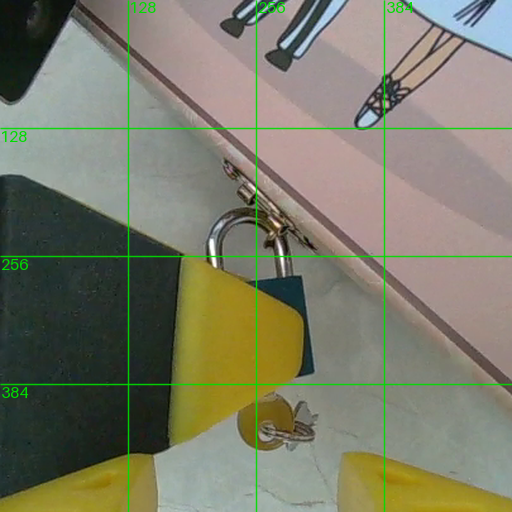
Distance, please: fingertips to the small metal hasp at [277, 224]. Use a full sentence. The small metal hasp at [277, 224] lies roughly 2 inches from the fingertips.
